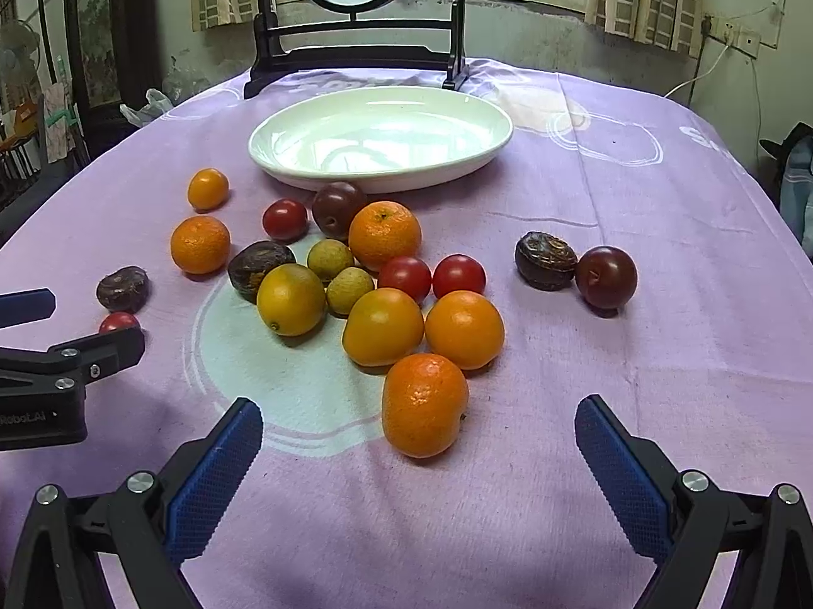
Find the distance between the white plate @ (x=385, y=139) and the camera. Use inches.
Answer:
14.9in.
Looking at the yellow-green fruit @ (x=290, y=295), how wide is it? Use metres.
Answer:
0.036m.
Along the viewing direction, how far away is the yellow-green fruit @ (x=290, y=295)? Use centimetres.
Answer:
19.0cm.
